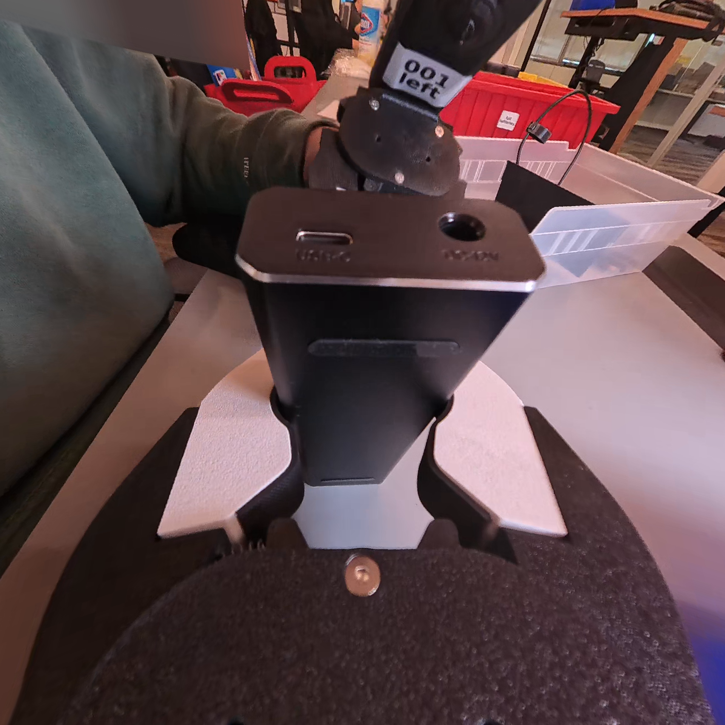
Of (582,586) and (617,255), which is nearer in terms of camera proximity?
(582,586)

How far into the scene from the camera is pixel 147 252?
25.8cm

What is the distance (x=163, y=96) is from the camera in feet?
0.88

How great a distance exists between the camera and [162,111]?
270 millimetres

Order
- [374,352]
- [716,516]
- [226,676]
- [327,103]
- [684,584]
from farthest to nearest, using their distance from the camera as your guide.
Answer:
[327,103] → [716,516] → [684,584] → [374,352] → [226,676]

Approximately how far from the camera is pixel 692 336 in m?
0.34

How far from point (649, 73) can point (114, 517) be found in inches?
155.51

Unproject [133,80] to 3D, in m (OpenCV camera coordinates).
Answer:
(-0.190, -0.233, 0.251)

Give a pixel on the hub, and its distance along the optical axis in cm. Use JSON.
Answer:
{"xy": [384, 333], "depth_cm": 5.9}

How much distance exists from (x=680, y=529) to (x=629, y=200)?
0.45 m

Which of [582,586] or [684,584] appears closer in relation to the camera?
[582,586]

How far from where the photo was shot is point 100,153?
222 mm

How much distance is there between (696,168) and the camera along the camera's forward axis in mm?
4200

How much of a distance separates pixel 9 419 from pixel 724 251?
4.13 meters

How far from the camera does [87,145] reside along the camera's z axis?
0.21m

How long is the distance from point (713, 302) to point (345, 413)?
56.6 cm

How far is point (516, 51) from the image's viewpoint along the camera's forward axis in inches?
167.76

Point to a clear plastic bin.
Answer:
[612, 231]

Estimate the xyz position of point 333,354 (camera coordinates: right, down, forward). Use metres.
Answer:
(-0.006, -0.002, 0.064)
